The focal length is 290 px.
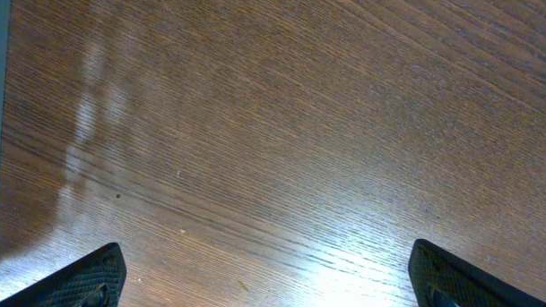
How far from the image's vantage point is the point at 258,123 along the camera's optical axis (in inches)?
7.25

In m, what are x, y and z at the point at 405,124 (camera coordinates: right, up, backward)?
(0.082, 0.018, -0.180)

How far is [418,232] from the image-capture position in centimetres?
20.6

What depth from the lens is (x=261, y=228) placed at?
0.210 m

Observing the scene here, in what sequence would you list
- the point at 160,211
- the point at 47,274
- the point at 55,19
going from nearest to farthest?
the point at 55,19
the point at 160,211
the point at 47,274

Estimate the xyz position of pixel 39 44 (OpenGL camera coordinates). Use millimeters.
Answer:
(-141, 66, -173)

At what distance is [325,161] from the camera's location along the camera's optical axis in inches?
7.51

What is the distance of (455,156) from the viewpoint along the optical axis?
186 millimetres

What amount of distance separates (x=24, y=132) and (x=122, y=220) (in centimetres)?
8.8

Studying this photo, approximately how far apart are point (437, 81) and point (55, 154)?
252 mm

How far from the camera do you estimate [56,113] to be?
0.187 meters

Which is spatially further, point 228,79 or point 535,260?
point 535,260

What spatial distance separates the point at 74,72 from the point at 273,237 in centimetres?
17.0

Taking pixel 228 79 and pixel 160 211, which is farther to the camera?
pixel 160 211

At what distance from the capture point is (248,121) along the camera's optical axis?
184 millimetres

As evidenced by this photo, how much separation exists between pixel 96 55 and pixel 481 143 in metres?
0.244

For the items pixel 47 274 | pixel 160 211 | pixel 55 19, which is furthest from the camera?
pixel 47 274

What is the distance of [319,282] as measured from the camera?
0.224 meters

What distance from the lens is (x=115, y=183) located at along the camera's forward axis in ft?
0.665

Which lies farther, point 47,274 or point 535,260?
point 47,274

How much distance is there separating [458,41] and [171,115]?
174 mm

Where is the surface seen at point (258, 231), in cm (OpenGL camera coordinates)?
(-1.0, -5.7, -21.1)

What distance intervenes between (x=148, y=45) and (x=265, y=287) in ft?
0.630
